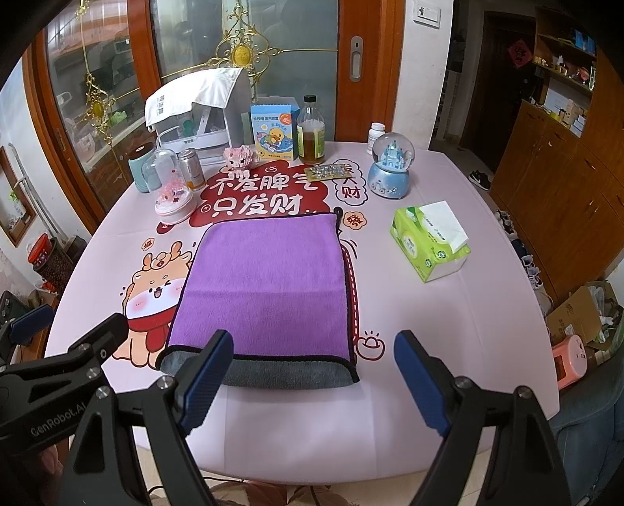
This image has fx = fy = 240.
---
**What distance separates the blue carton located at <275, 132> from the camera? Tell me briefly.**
The camera is 61.4 cm from the blue carton located at <275, 132>.

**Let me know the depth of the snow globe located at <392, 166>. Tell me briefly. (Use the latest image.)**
Maybe 50.7 cm.

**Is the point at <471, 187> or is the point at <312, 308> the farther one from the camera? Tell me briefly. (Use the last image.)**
The point at <471, 187> is more distant.

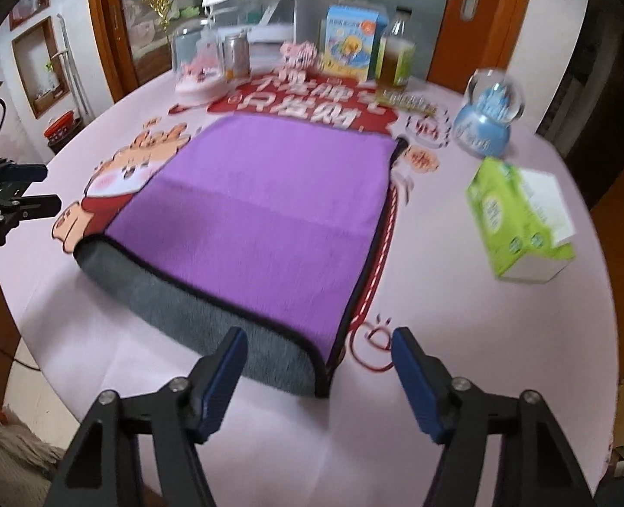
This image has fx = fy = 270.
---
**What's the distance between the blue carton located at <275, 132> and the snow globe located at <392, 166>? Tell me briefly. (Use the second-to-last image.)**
About 33.3 cm apart.

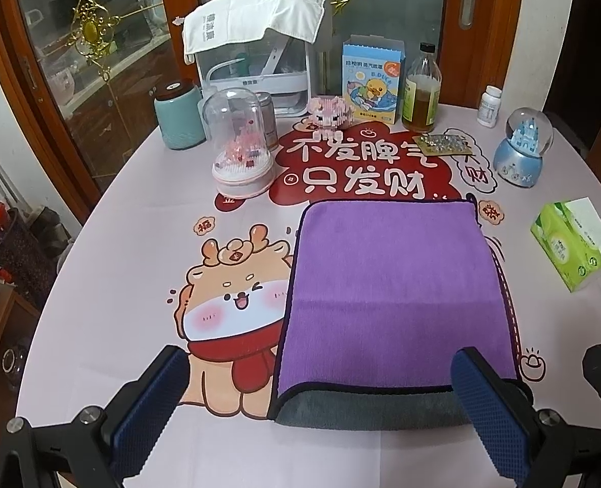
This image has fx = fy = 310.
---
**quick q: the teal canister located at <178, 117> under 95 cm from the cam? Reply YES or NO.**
YES

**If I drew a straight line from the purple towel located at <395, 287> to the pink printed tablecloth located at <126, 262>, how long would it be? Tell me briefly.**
Approximately 41.0 cm.

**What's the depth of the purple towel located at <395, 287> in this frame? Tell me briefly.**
The depth is 38.1 cm.

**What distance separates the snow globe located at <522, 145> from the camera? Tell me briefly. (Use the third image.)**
That's 45.4 cm.

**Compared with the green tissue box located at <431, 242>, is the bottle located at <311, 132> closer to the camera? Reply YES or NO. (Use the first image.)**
NO

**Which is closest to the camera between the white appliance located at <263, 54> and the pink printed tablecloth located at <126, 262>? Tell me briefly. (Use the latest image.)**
The pink printed tablecloth sits closer.

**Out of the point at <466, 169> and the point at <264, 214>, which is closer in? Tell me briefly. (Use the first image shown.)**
The point at <264, 214> is the nearer one.

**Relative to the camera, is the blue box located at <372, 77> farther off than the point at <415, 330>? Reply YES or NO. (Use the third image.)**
YES

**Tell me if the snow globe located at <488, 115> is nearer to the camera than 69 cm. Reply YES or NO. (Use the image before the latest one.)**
YES

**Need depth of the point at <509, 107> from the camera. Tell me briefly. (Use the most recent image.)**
I'd estimate 68.5 cm.

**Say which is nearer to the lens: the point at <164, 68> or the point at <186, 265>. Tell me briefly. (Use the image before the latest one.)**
the point at <186, 265>

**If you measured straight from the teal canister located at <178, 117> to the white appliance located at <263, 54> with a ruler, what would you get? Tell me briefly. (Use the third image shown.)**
The distance is about 22.0 cm.

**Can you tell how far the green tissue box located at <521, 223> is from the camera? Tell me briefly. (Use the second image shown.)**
19.9 cm or so.

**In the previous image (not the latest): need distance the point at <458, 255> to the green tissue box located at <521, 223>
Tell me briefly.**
Just about 7.9 cm.

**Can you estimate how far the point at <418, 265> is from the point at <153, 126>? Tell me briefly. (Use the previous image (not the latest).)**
Close to 48.7 cm.

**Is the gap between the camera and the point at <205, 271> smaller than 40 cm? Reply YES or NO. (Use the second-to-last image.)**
YES

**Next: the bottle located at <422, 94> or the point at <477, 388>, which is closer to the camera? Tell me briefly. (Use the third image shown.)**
The point at <477, 388> is closest.

